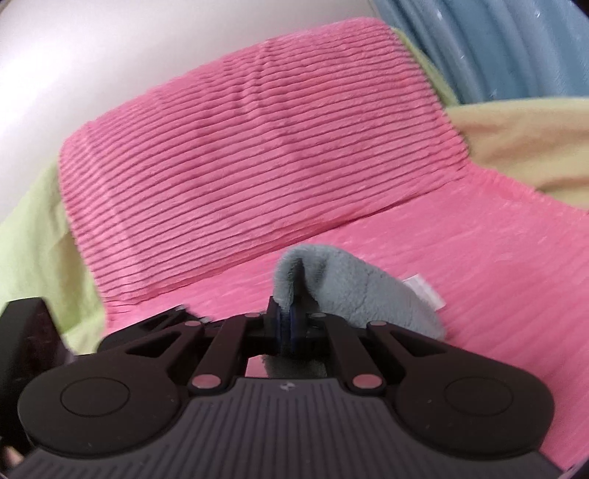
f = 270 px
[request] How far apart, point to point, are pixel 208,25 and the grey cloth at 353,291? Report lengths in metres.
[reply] 0.816 m
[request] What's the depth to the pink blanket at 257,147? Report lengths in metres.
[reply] 0.470 m
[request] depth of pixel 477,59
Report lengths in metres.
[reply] 0.414 m
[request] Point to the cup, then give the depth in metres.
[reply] no cup in this image
